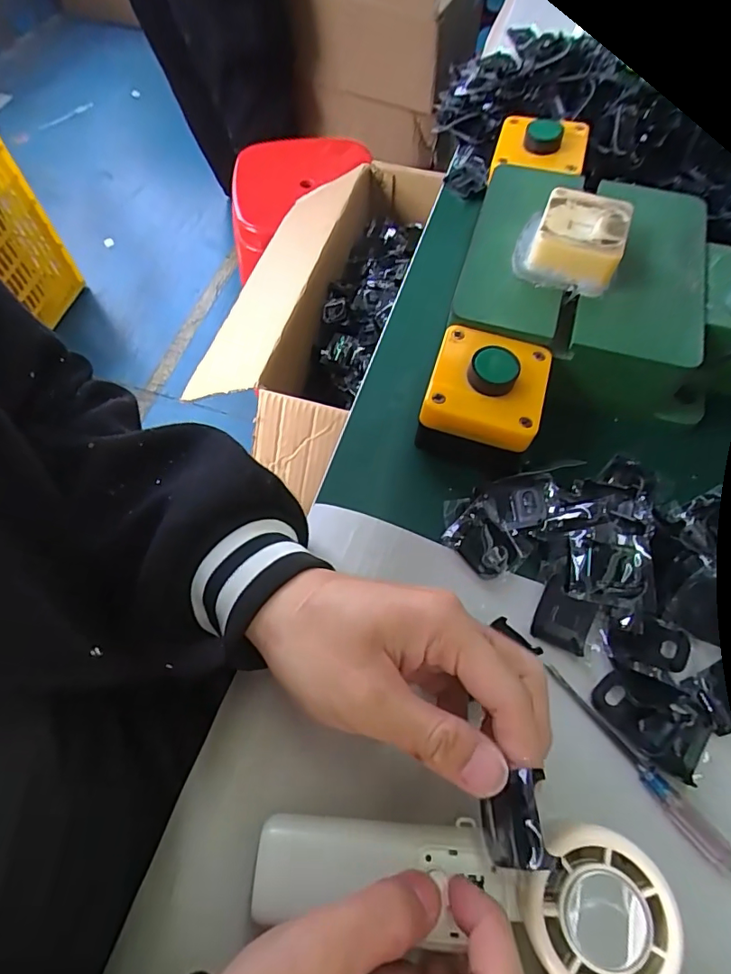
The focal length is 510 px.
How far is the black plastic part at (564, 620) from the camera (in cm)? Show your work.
Edge pixels: (561, 576), (536, 639)
Real size ≈ 3.8 cm
Apparent size = √((561 - 536)² + (639 - 576)²) = 68 px
Distance from the camera = focal length × real size / apparent size = 510 × 3.8 / 68 = 28.5 cm
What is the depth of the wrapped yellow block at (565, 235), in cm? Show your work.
Edge pixels: (522, 229), (624, 254)
Real size ≈ 6.7 cm
Apparent size = √((624 - 522)² + (254 - 229)²) = 105 px
Distance from the camera = focal length × real size / apparent size = 510 × 6.7 / 105 = 32.5 cm
